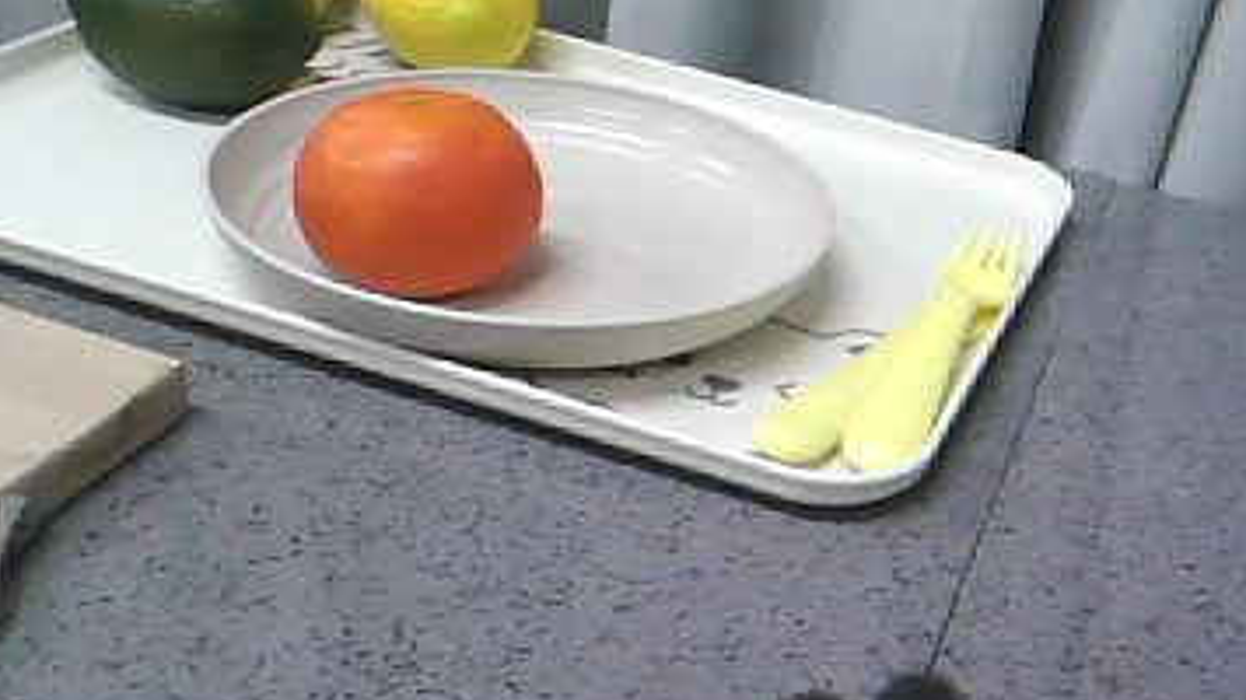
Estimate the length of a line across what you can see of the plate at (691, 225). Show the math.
Real size ≈ 19.5 cm
Opposite edges: (215, 218), (831, 218)
Size in the image = 831 - 215 = 616 px
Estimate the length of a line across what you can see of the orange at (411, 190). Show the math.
Real size ≈ 7.1 cm
Opposite edges: (292, 190), (540, 190)
Size in the image = 540 - 292 = 248 px
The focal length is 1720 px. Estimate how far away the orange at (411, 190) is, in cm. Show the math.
Distance from the camera = focal length · real size / size in the image = 1720 · 7.1 / 248 = 49.2 cm
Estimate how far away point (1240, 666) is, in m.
0.438
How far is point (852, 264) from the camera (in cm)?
60.7
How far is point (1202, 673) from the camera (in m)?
0.433
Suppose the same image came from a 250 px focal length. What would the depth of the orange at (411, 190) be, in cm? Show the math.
Distance from the camera = focal length · real size / size in the image = 250 · 7.1 / 248 = 7.2 cm
